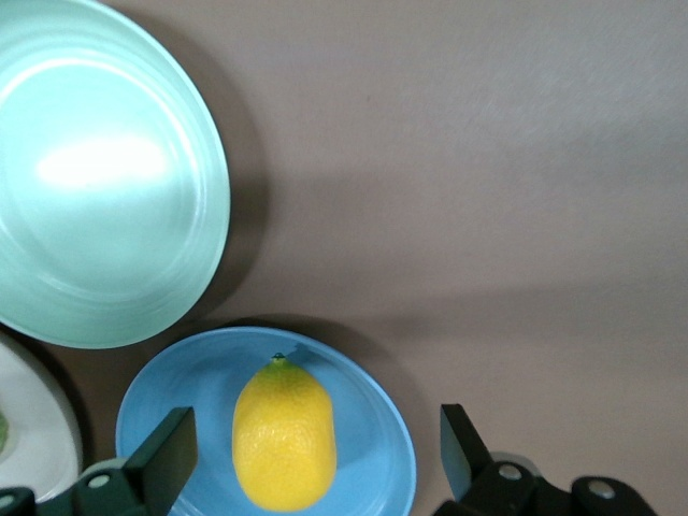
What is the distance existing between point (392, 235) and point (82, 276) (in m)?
0.19

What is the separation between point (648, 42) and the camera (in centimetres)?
19.9

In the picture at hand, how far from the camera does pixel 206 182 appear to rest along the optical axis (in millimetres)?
226

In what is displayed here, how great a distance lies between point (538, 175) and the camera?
220 mm

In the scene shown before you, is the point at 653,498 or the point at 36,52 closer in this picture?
the point at 36,52

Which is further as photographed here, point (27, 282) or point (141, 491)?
point (27, 282)

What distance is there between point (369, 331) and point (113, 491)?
0.561 feet

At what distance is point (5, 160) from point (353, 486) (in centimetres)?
29.3

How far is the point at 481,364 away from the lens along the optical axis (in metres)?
0.25

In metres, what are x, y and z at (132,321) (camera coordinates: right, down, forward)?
(-0.128, 0.037, 0.247)

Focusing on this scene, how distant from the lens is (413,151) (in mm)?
224

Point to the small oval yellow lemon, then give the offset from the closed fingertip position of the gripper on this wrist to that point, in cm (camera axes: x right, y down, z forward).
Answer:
[284, 448], offset (-2.1, 3.8, 5.0)

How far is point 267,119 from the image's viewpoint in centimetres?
22.9

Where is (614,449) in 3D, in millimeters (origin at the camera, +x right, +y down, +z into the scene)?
(166, 118, 256)

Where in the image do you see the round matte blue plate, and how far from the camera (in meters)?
[370,430], 0.260 meters

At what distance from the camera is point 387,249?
0.24 meters

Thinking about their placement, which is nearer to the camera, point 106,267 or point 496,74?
point 496,74

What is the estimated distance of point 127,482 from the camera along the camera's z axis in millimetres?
104
